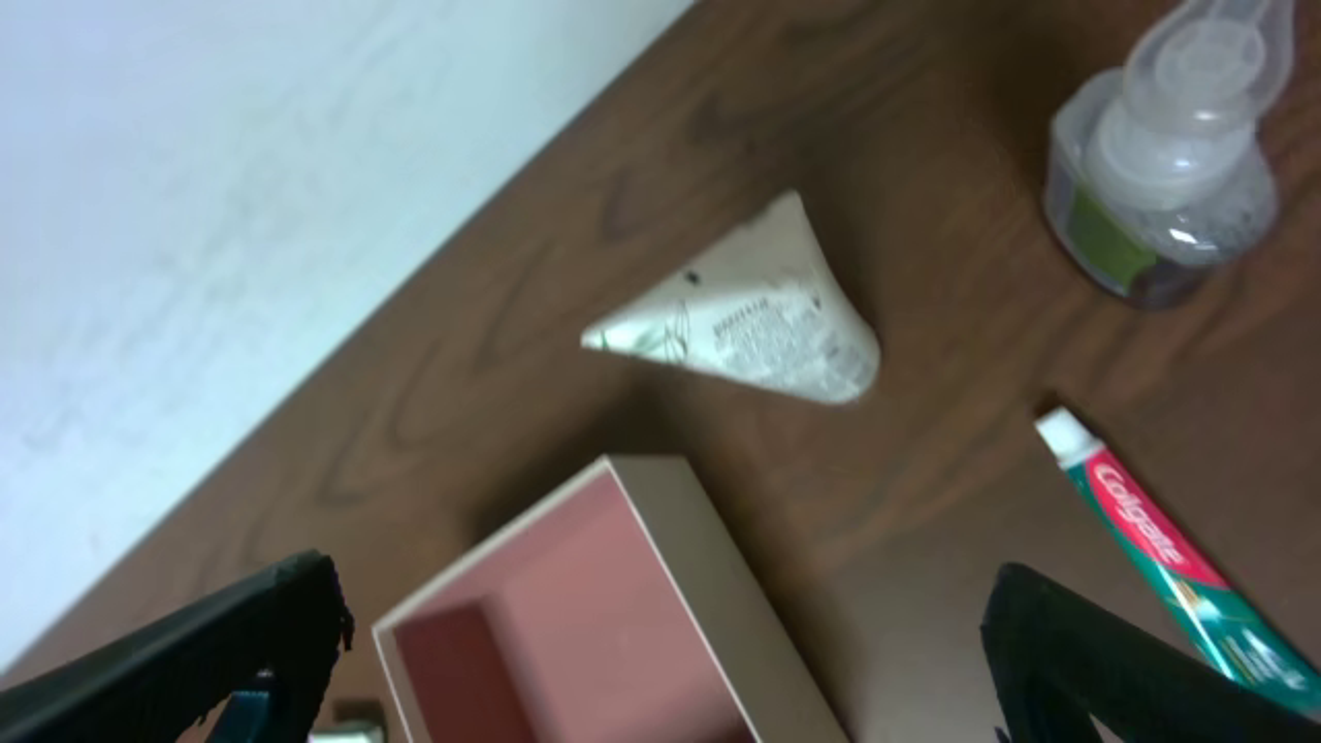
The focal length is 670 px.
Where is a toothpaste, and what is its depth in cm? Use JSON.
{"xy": [1249, 653], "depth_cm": 27.3}
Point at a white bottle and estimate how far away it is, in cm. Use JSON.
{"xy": [1158, 186], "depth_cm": 21.6}
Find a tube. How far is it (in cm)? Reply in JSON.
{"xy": [750, 318], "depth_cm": 22.5}
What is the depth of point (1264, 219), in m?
0.22
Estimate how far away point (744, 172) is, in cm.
41.8
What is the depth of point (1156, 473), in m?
0.30
